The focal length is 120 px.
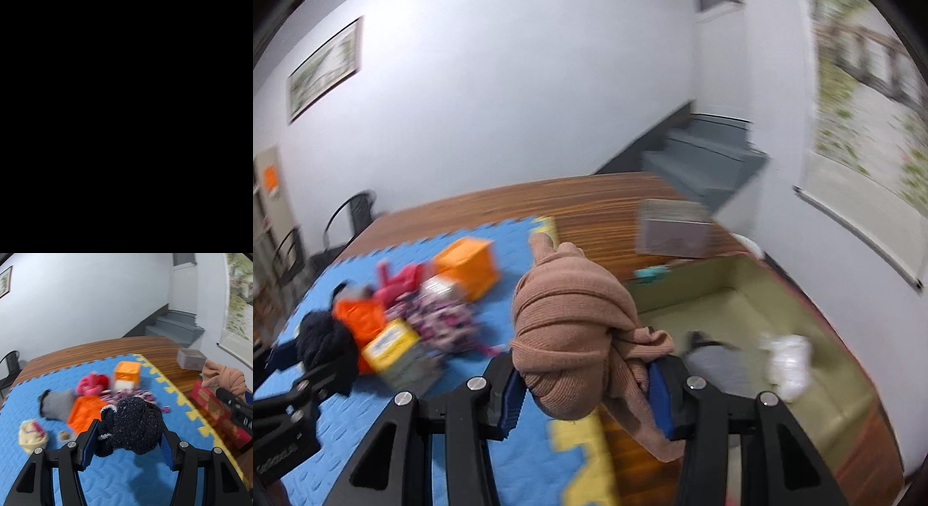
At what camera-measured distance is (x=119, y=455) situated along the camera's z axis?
165 millimetres

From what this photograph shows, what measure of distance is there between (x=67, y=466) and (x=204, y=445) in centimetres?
22.4

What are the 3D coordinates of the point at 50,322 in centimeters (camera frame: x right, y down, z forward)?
(-117.7, -91.9, 143.8)

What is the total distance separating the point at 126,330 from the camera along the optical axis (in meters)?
1.93

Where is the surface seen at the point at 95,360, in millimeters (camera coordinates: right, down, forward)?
(-120, -73, 447)

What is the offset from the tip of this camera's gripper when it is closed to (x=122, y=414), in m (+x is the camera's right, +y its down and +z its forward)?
(-0.005, -0.017, -0.032)

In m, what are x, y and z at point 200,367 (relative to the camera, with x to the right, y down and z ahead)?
(0.298, -0.054, 0.415)

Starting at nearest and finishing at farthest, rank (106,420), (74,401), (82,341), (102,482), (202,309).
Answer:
(106,420)
(102,482)
(74,401)
(202,309)
(82,341)

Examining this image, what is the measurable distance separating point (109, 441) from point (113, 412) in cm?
2.7

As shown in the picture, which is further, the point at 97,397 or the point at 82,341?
the point at 82,341

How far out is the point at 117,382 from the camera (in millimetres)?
260

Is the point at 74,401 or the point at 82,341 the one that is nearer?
the point at 74,401

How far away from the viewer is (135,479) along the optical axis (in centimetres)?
13.0

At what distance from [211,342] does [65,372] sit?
154.6cm

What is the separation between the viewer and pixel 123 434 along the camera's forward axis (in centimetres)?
8.8

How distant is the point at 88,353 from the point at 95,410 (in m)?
0.48

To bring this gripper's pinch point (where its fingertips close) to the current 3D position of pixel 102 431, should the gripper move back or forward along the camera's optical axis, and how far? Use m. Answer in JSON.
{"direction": "back", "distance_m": 0.030}

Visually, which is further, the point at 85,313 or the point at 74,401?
the point at 85,313

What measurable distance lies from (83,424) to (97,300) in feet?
6.25

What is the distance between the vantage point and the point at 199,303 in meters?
1.14

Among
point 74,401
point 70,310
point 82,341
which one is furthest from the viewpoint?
point 82,341

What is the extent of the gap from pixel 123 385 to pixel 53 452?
0.20 metres

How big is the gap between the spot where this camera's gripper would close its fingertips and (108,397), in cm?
10.2

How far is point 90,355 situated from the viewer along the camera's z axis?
0.55 metres

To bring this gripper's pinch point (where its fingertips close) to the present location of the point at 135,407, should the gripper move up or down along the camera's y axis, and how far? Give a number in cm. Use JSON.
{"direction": "up", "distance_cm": 2.3}

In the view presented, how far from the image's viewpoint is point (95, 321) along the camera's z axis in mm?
1691

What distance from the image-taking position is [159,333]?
164.5cm
